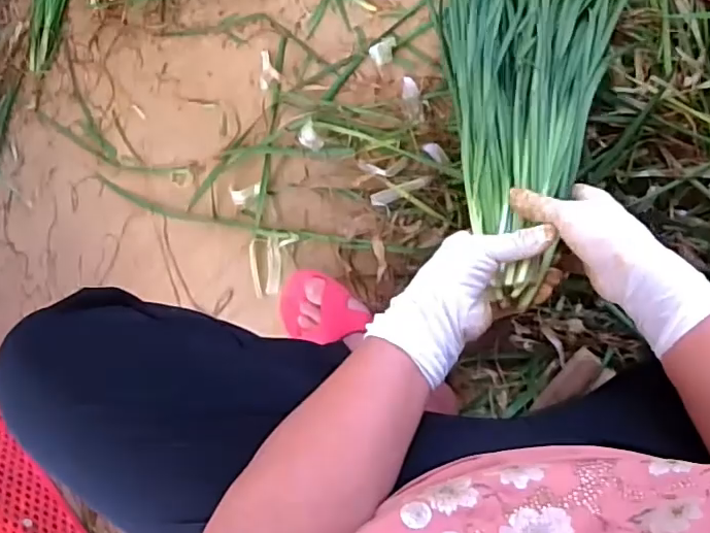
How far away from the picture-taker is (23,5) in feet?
2.825

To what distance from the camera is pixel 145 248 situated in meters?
0.782

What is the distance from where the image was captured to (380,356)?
415 millimetres

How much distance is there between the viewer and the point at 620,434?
39.1 cm

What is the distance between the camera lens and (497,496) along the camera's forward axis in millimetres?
266

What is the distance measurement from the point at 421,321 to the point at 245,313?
0.352 meters

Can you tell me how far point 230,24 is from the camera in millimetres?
754

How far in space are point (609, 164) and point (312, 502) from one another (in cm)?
44.6

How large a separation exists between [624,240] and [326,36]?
1.546 feet

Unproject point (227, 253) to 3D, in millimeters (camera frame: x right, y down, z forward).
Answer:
(-154, -13, 755)

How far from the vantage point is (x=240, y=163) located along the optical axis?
745 mm

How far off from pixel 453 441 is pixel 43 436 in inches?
11.73

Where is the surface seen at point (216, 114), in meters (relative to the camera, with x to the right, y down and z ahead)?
(-0.176, -0.182, 0.757)

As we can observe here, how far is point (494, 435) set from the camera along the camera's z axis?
0.417 metres

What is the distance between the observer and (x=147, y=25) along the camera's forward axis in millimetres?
783

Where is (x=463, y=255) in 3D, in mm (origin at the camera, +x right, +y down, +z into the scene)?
(78, -8, 453)

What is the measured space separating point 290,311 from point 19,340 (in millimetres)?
337
